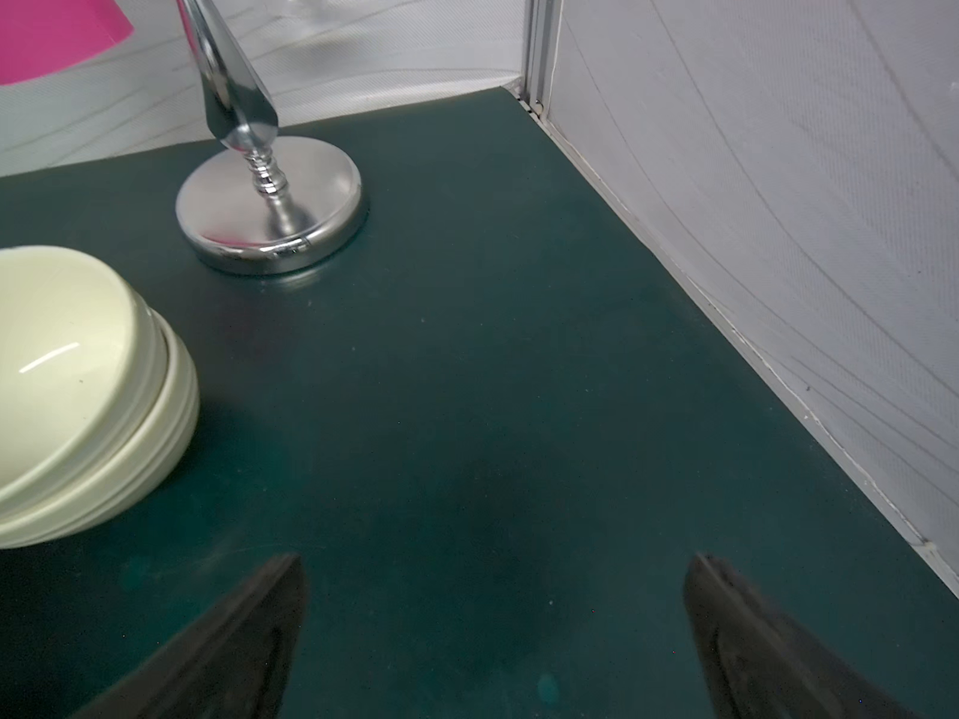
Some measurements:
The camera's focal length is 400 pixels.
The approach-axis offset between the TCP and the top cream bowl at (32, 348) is 11.9 cm.
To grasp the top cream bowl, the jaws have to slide left.
